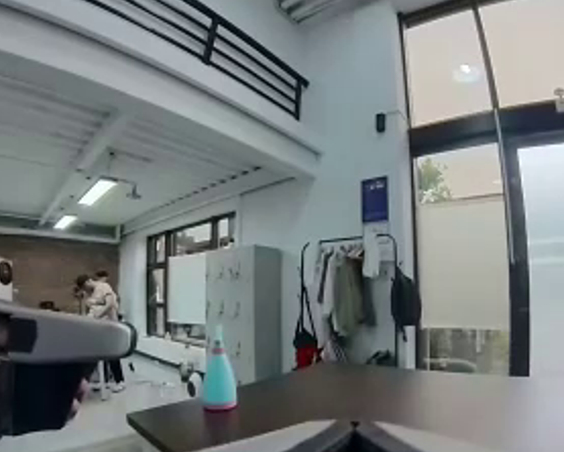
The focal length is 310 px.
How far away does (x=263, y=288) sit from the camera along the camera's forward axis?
10.944ft

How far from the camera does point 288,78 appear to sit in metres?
3.658

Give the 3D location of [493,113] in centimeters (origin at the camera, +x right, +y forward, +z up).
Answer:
(190.8, 242.5, 114.2)

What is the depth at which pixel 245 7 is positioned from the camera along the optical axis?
330.5cm

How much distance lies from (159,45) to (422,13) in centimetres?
298.9

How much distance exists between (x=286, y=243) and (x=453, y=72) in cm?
262.8

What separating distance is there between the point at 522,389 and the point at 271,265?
2.995 metres

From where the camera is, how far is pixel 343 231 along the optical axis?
306.4 centimetres

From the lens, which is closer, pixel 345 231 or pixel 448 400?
pixel 448 400

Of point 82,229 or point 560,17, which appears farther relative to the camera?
point 82,229

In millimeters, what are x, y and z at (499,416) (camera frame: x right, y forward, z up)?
(438, 458, -392)

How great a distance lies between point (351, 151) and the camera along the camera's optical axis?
3172 mm

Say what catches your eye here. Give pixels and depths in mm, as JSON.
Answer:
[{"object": "spray bottle", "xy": [216, 375], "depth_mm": 678}]

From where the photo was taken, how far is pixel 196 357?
4.406 meters

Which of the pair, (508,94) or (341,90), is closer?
(508,94)

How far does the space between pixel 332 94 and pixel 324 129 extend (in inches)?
17.27

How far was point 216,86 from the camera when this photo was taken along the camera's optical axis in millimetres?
2470

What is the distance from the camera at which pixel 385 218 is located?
275.3 cm
